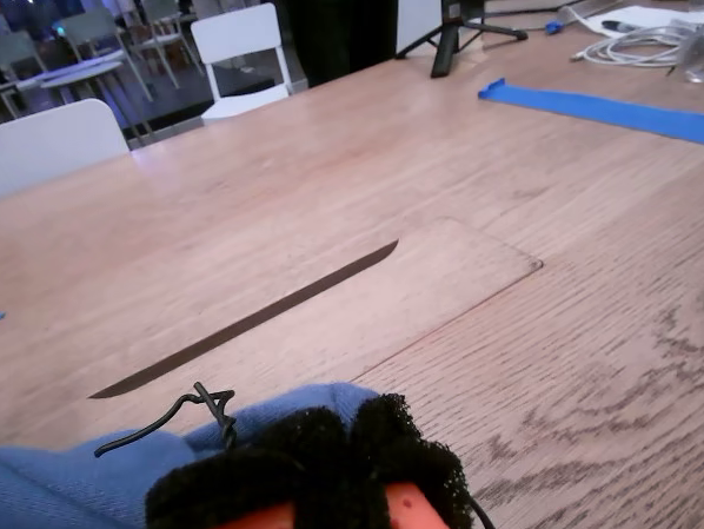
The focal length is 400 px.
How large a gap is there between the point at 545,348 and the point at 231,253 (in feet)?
0.80

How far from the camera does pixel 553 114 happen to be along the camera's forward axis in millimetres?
451

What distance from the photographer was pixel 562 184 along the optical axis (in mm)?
337

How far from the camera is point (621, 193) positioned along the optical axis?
31.2cm

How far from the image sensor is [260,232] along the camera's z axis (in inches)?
14.24

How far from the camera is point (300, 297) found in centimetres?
27.7

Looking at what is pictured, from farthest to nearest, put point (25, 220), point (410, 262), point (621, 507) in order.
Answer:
point (25, 220), point (410, 262), point (621, 507)

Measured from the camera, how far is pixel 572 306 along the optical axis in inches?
9.11

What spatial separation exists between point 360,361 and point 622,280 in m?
0.15

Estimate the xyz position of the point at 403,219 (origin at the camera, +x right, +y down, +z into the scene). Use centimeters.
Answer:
(4.2, -3.7, 33.6)

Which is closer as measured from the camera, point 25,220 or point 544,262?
point 544,262

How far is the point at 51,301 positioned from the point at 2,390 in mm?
99

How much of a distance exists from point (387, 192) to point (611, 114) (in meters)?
0.24

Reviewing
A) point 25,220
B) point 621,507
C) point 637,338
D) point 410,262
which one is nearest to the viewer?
point 621,507

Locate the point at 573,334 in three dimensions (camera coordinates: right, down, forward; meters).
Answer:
(0.113, 0.036, 0.216)

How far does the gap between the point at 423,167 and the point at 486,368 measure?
0.821ft

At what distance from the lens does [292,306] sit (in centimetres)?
27.0

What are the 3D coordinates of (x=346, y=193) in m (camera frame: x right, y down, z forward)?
(-0.005, -0.069, 0.394)

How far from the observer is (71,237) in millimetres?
428

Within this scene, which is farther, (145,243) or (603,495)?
(145,243)

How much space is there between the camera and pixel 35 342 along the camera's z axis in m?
0.28

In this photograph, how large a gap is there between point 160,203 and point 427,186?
1.017 feet
